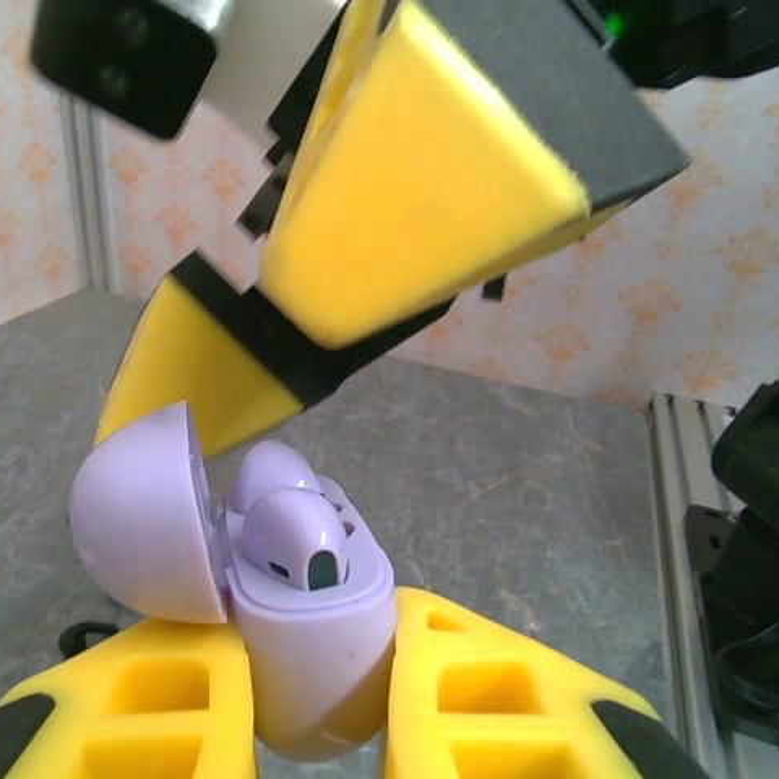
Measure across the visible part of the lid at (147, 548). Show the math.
True size ~ 2.3 cm
Edges: (123, 428), (162, 617)
Size in pixels = sqrt((162 - 123)**2 + (617 - 428)**2) = 193 px
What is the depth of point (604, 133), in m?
0.084
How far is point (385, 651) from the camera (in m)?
0.072
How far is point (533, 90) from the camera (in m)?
0.078
